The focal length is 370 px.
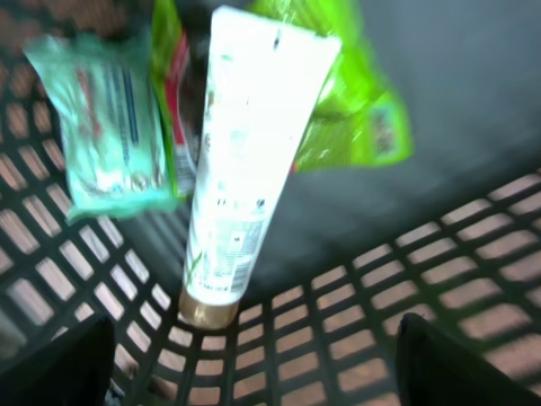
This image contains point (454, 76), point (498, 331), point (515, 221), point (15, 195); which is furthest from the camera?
point (454, 76)

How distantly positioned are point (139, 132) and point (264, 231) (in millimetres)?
108

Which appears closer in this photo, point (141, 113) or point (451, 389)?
point (451, 389)

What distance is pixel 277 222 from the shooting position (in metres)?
0.297

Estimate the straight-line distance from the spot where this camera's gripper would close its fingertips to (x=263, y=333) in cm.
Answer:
18.9

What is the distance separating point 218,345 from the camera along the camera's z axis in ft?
0.914

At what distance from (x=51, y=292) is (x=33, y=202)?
0.059m

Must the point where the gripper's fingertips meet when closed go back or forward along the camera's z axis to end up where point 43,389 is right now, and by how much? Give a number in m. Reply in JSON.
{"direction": "back", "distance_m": 0.033}

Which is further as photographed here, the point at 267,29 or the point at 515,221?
the point at 515,221

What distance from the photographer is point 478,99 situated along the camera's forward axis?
265mm

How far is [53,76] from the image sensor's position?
218 mm

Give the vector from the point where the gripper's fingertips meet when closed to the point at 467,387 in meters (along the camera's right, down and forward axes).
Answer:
(0.040, -0.002, -0.031)

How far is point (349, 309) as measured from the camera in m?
0.248

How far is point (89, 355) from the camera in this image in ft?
0.258

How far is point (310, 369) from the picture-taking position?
22.4cm

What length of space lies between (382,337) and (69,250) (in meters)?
0.202

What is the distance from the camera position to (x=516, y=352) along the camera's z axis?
0.569 ft

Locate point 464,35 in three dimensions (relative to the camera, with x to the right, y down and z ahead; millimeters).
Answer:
(131, -113, 252)

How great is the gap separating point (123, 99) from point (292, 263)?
179mm

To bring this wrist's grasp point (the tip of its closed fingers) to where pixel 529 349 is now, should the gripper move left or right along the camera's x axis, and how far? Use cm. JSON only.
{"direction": "right", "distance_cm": 12.4}

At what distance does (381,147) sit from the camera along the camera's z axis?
10.01 inches

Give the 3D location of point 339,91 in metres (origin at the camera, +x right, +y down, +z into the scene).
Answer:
(0.044, -0.070, 0.235)

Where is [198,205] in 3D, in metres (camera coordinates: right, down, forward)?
(-0.047, 0.002, 0.239)

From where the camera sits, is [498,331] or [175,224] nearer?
[498,331]

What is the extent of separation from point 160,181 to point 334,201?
0.133 meters

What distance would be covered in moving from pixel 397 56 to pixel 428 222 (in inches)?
4.76

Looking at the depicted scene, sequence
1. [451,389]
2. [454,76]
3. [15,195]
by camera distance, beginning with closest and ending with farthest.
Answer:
[451,389]
[15,195]
[454,76]
